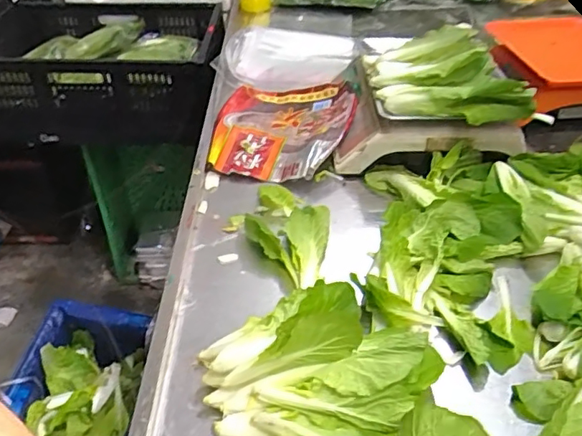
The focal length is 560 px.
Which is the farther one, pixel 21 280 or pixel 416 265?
pixel 21 280

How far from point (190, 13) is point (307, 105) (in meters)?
0.602

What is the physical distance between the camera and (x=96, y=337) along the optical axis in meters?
1.005

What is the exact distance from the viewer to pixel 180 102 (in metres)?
1.340

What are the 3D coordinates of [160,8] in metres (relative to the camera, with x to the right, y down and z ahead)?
(-0.362, -0.580, 1.567)

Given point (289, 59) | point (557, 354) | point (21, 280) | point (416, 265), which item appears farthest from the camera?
point (21, 280)

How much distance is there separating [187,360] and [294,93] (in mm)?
656

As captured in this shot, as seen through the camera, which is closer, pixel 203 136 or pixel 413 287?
pixel 413 287

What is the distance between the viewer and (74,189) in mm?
1884

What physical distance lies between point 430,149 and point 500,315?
0.319 meters

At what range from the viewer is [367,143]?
3.019 ft

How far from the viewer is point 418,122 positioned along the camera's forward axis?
0.899m

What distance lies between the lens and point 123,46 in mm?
1488

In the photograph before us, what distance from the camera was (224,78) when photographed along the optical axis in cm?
121.8

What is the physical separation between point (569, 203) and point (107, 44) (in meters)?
1.185

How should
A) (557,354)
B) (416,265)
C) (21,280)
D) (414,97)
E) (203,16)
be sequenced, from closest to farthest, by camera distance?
1. (557,354)
2. (416,265)
3. (414,97)
4. (203,16)
5. (21,280)

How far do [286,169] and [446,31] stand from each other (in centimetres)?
39.3

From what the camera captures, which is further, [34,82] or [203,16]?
[203,16]

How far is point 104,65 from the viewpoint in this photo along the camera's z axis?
1295 mm

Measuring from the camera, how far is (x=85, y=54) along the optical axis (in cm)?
147.1

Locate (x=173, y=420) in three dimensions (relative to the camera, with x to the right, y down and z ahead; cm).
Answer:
(-12.3, 21.3, 59.4)

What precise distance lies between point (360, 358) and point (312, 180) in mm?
428

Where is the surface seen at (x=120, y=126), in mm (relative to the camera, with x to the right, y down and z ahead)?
(-423, -227, 1408)
